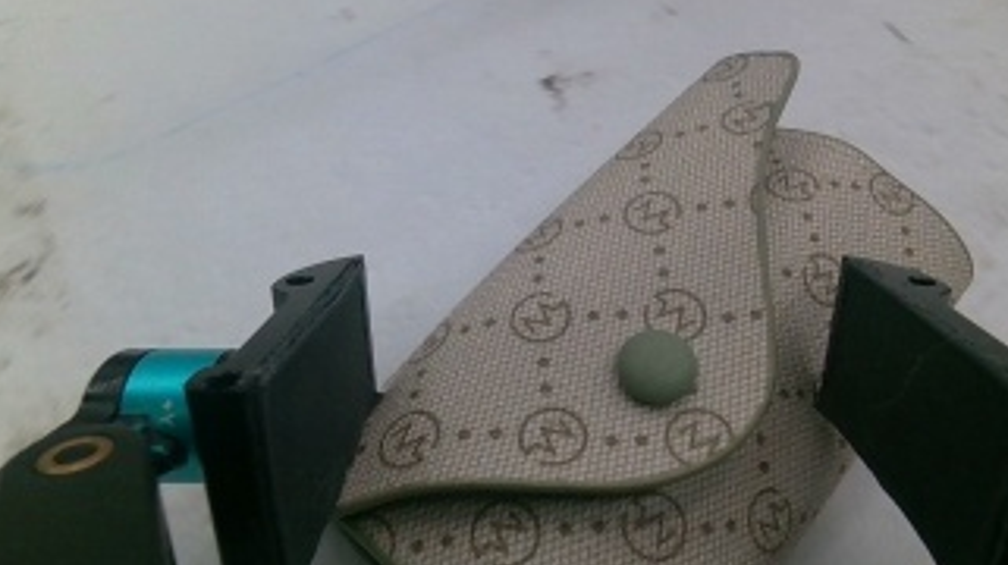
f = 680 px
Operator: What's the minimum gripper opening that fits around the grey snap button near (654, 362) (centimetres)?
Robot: 1.1 centimetres
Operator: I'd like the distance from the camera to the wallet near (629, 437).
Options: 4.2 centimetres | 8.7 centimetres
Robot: 8.7 centimetres
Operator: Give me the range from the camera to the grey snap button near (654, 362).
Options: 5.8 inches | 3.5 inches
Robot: 3.5 inches
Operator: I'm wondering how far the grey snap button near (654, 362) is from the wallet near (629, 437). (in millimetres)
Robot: 10 millimetres
